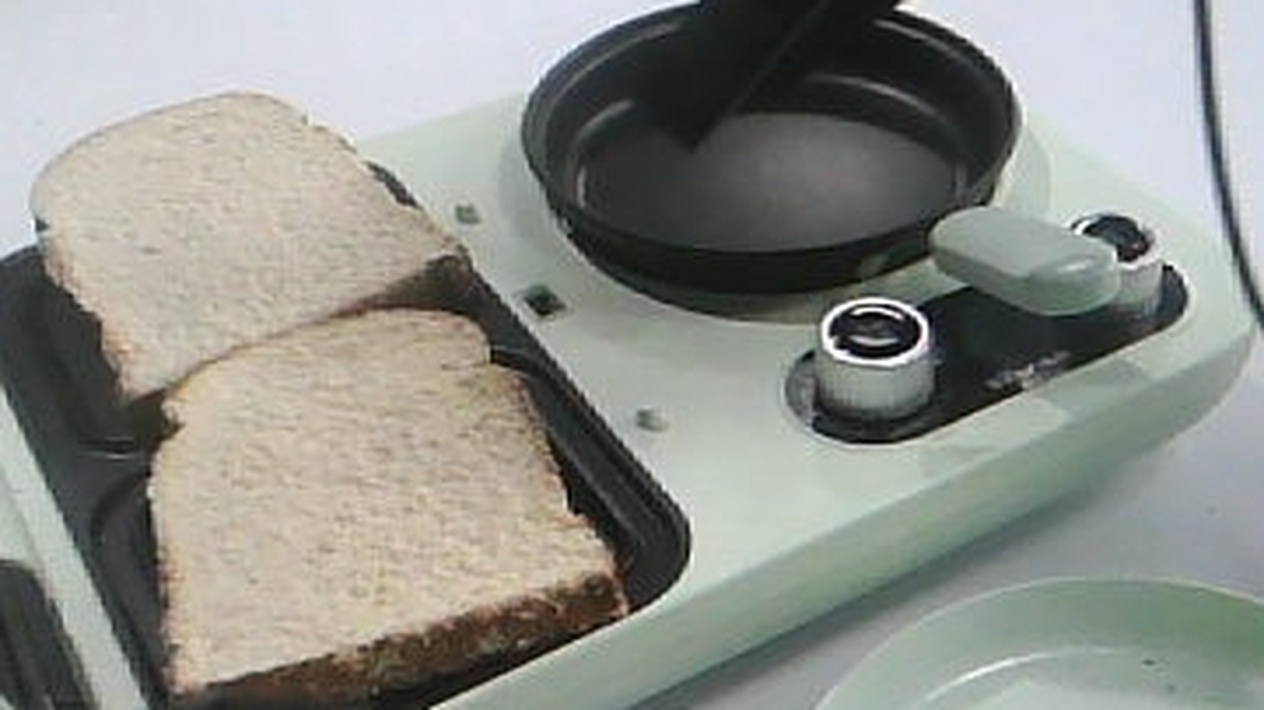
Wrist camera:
Give your best guess for how wide the slice @ [365, 526] is.

101 mm

Give me the range from the camera to the slice @ [365, 526].

It's about 440 mm away.

